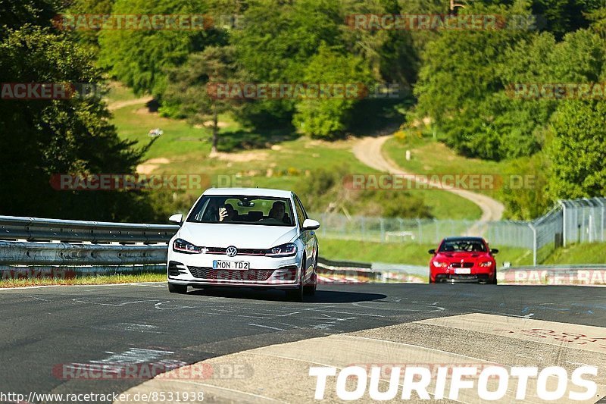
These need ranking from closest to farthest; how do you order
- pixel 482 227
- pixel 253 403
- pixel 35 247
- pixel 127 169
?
pixel 253 403 → pixel 35 247 → pixel 127 169 → pixel 482 227

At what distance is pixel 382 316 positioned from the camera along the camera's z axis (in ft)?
43.8

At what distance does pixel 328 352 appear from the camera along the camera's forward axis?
31.2 ft

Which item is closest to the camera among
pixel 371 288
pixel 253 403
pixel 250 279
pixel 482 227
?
pixel 253 403

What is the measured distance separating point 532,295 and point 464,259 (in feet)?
28.5

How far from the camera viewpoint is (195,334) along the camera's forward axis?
33.8ft

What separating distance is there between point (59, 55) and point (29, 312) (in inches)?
1509

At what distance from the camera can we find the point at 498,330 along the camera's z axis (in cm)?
1241

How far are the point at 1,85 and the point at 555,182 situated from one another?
4118 cm

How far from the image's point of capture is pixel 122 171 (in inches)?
2111

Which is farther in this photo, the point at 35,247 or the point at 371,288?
the point at 371,288

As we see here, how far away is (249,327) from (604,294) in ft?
35.7

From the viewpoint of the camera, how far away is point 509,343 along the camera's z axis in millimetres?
11148

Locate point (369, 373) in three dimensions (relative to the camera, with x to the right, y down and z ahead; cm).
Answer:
(51, 132, 860)

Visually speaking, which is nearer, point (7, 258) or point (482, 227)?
point (7, 258)

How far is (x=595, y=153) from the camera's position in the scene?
231 feet

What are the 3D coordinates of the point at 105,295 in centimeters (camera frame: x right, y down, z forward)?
(-253, 121, 1434)

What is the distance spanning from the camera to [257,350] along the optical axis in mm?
9391

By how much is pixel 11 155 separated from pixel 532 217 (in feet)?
152

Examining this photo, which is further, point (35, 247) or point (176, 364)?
point (35, 247)

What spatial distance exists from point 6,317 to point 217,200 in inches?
236

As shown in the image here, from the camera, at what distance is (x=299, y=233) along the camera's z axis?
1588 centimetres

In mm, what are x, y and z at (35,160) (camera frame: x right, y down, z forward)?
(-10257, -1600, 42906)
